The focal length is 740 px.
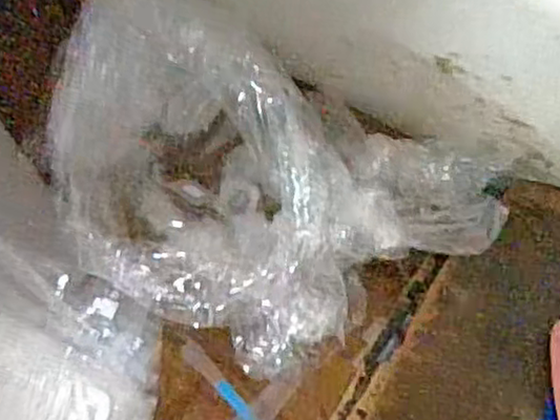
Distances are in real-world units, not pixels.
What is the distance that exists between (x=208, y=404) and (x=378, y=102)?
0.725ft

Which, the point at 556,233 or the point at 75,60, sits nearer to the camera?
the point at 75,60

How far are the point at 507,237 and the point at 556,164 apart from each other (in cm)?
6.0

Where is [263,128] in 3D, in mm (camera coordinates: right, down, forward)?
(-10, -51, 463)

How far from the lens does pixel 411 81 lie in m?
0.47

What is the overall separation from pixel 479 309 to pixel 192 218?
0.19 meters

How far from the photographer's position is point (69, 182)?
423mm

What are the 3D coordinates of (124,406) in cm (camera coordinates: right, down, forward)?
(-9.1, 11.6, 44.2)

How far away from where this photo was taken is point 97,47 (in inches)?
17.06

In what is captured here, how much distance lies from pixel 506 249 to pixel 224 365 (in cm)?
19.0

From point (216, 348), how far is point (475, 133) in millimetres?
213

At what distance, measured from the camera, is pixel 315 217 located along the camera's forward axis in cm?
45.7

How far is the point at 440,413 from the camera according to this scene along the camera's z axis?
42.7 cm

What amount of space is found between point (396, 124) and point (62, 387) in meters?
0.27

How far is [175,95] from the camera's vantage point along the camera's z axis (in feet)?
1.55

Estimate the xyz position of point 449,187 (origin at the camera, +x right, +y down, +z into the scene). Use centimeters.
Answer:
(10.9, -1.5, 47.7)

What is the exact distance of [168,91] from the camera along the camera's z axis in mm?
469

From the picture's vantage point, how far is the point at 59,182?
41.9 centimetres

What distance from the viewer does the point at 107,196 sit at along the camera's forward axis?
1.442 feet

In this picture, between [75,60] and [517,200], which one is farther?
[517,200]

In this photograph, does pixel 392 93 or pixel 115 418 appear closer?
pixel 115 418
